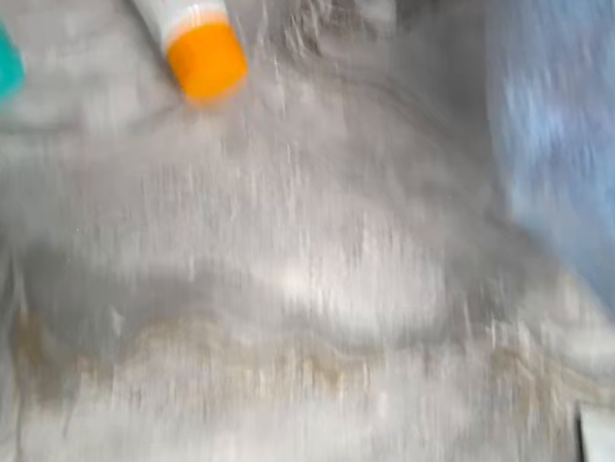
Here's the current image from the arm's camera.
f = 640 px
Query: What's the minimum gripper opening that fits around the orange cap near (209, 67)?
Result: 2.6 centimeters.
